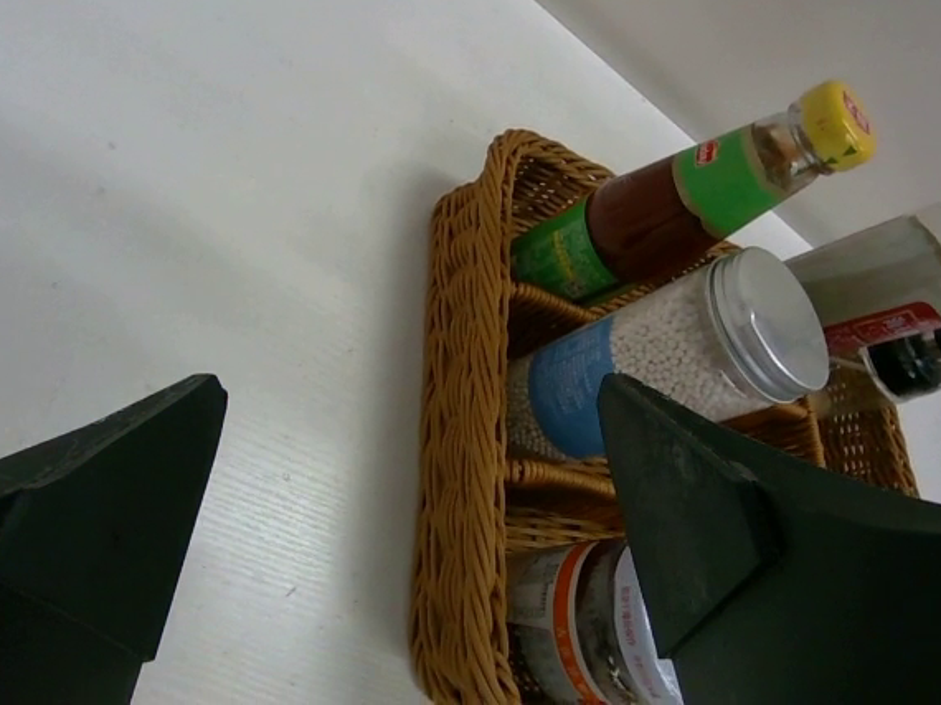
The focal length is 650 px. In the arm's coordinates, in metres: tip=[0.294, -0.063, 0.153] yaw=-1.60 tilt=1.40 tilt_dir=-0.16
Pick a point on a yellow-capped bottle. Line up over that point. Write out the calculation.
Yellow-capped bottle: pixel (689, 190)
Going straight down, the gripper lands at: (211, 496)
Error right in the picture ≈ 0.133 m
Error up in the picture ≈ 0.113 m
Picture right, in the arm's axes = (cos(yaw), sin(yaw)) = (cos(-1.60), sin(-1.60)) = (-0.029, -1.000)
Picture up, in the arm's axes = (-sin(yaw), cos(yaw)) = (1.000, -0.029)
Move = error right × picture right + error up × picture up = 0.133 × (-0.029, -1.000) + 0.113 × (1.000, -0.029) = (0.109, -0.136) m
Goal = tip + move = (0.294, -0.063) + (0.109, -0.136) = (0.403, -0.199) m
Length of the move = √(0.109² + (-0.136)²) = 0.174 m
Lined up before moving (within 0.02 m)? 0.174 ≥ 0.02, so no
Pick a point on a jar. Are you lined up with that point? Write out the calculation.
Jar: pixel (689, 357)
Going straight down, the gripper lands at: (211, 496)
Error right in the picture ≈ 0.127 m
Error up in the picture ≈ 0.041 m
Picture right, in the arm's axes = (cos(yaw), sin(yaw)) = (cos(-1.60), sin(-1.60)) = (-0.029, -1.000)
Picture up, in the arm's axes = (-sin(yaw), cos(yaw)) = (1.000, -0.029)
Move = error right × picture right + error up × picture up = 0.127 × (-0.029, -1.000) + 0.041 × (1.000, -0.029) = (0.037, -0.128) m
Goal = tip + move = (0.294, -0.063) + (0.037, -0.128) = (0.331, -0.191) m
Length of the move = √(0.037² + (-0.128)²) = 0.133 m
Lined up (within 0.02 m)? 0.133 ≥ 0.02, so no
